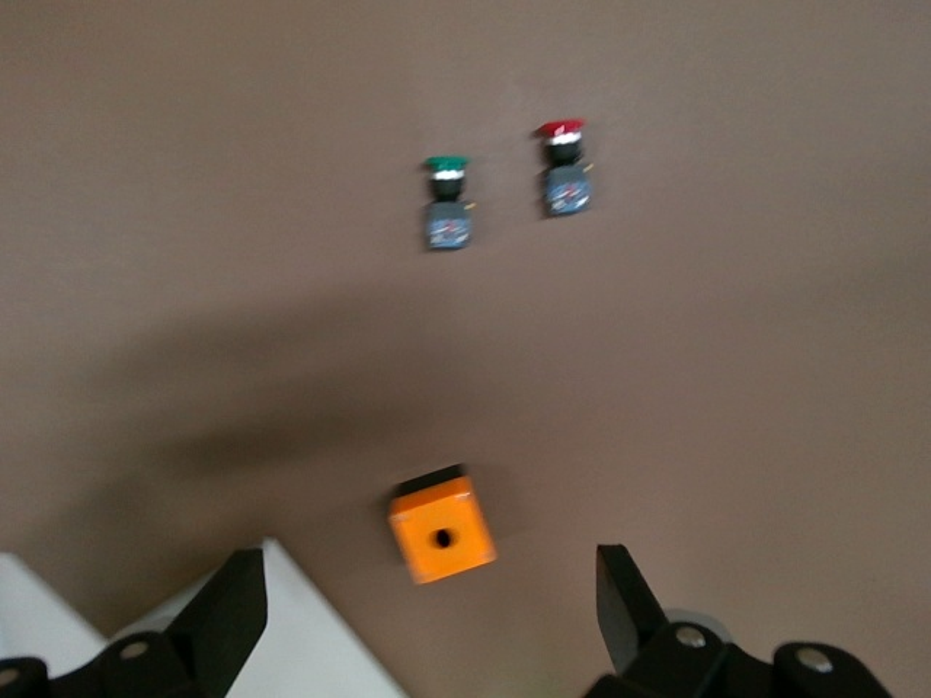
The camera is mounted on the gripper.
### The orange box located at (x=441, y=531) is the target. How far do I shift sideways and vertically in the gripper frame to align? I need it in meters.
It's 0.012m to the left and 0.153m down in the gripper's frame.

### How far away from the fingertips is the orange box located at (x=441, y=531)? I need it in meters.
0.386m away.

